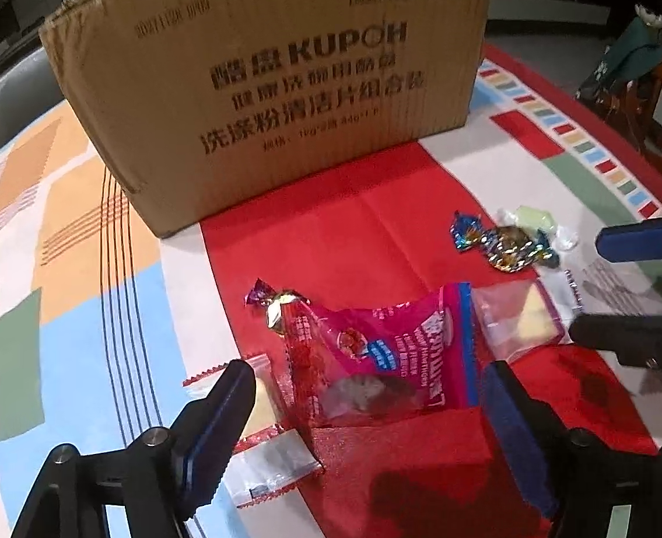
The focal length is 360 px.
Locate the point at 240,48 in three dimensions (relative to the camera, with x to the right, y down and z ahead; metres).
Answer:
(-0.043, -0.099, 0.137)

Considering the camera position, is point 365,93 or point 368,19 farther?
point 365,93

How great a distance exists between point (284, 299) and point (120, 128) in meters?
0.12

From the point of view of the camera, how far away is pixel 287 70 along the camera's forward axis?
15.6 centimetres

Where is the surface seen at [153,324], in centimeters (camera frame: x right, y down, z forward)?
(-10.0, 3.0, 18.1)

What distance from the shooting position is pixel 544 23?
194.9cm

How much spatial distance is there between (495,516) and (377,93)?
22.4 cm

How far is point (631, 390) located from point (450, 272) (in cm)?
12.0

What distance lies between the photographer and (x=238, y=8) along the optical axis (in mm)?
120

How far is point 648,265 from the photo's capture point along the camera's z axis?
0.536 ft

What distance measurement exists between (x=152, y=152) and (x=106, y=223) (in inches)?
4.25

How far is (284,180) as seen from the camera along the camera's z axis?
22.0 cm

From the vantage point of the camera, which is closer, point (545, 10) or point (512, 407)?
point (512, 407)

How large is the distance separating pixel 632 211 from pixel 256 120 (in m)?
0.26

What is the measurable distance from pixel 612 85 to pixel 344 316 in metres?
0.52

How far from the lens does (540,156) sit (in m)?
0.22

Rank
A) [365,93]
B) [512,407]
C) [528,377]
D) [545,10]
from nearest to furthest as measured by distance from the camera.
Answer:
1. [512,407]
2. [528,377]
3. [365,93]
4. [545,10]

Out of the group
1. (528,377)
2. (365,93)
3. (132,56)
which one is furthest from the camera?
(365,93)

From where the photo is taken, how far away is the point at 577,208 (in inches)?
7.58

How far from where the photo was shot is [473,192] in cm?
20.6

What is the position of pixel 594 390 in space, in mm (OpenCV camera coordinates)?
(127, 60, 133)

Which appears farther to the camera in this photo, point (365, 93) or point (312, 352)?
point (365, 93)

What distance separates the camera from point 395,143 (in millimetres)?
231
